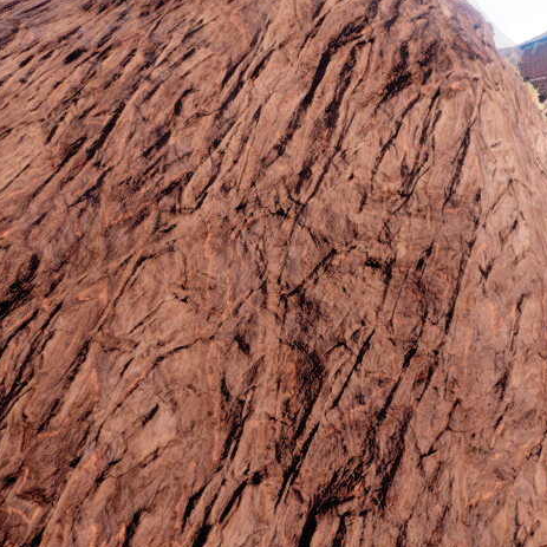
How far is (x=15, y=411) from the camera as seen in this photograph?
335 centimetres

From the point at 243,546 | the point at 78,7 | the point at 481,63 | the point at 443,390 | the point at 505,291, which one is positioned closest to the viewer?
the point at 243,546

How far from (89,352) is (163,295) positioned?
824 mm

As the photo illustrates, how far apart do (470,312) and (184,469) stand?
2998 mm

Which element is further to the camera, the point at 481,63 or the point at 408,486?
the point at 481,63

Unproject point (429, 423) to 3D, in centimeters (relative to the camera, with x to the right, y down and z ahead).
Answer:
(142, 136, 326)

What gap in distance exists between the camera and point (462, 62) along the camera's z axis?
4280 mm

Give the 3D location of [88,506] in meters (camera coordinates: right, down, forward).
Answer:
(-1.51, 1.91, 3.07)

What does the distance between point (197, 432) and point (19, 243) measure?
2666 millimetres

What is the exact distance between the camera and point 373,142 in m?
3.92

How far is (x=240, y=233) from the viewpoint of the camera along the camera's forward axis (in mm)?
3832

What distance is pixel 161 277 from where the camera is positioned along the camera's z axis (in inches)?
147

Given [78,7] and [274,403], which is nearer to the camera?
[274,403]

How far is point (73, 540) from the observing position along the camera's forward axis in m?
2.97

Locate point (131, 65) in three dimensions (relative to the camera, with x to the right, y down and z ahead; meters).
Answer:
(-1.78, -2.61, 5.10)

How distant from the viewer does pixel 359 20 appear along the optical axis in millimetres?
4505

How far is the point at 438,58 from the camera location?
168 inches

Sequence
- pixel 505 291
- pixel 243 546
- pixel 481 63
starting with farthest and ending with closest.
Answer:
1. pixel 481 63
2. pixel 505 291
3. pixel 243 546

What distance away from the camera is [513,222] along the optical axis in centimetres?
384

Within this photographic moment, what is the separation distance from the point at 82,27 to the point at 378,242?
5811mm

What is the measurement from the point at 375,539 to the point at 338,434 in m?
0.88

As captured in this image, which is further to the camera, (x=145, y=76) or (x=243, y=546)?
(x=145, y=76)

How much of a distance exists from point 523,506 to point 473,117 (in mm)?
3826
